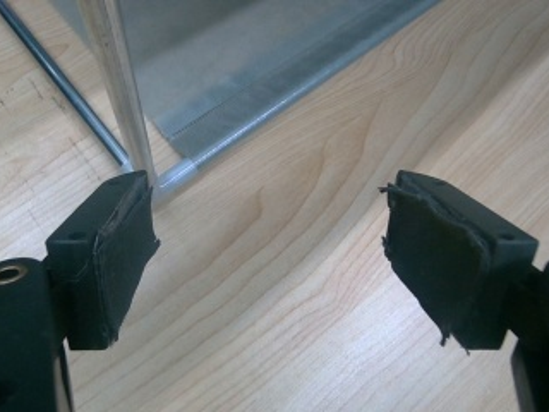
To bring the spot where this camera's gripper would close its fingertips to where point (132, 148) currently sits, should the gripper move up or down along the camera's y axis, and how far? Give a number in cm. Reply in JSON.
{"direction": "up", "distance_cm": 1.9}

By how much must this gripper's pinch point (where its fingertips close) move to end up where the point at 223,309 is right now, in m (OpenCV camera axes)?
(-0.023, 0.059, 0.086)

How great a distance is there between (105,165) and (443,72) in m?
0.244

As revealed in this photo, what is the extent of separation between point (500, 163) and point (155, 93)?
0.233 metres

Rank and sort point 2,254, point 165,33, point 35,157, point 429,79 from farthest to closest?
point 429,79, point 165,33, point 35,157, point 2,254

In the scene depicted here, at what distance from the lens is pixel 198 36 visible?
9.86 inches

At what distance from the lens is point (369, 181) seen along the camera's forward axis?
23.8cm

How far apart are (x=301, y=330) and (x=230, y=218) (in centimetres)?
7.2

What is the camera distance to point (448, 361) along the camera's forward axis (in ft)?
0.685

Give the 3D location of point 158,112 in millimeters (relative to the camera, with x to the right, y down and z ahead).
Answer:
(-72, -58, 225)

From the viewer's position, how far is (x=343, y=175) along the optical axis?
9.29 inches

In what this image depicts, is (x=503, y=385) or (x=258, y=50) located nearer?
(x=503, y=385)

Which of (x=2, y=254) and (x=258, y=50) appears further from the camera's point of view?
(x=258, y=50)

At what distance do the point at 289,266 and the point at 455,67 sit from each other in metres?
0.200

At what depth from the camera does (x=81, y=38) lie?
233 mm

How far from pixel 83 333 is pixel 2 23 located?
252mm

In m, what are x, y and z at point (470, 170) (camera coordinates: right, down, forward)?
(0.129, -0.023, 0.256)

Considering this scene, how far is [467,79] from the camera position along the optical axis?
283 mm

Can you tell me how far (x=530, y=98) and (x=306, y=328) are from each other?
24.2cm

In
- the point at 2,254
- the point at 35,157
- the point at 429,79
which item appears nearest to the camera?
the point at 2,254

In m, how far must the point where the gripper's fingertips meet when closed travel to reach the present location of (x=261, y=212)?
0.110

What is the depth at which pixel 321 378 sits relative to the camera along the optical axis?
192 millimetres

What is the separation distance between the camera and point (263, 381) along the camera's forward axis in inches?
7.33

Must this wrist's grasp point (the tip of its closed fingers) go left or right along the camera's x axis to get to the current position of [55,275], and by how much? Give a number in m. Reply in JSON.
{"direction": "left", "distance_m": 0.039}

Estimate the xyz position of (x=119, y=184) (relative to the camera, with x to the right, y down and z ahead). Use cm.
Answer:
(-4.1, -0.6, 9.6)

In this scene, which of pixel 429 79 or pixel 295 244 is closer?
pixel 295 244

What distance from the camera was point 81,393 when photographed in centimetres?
16.8
